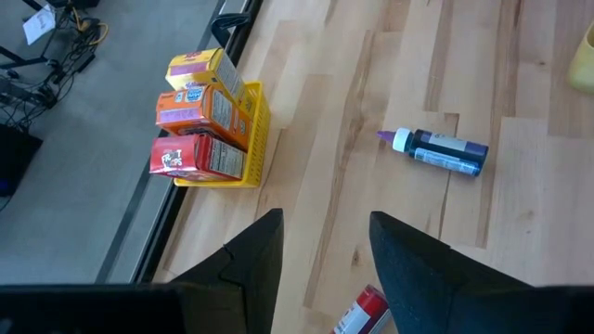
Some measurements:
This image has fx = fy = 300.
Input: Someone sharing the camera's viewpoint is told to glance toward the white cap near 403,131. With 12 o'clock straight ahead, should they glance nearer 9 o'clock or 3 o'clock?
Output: 3 o'clock
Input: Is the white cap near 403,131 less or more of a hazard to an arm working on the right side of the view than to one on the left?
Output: more
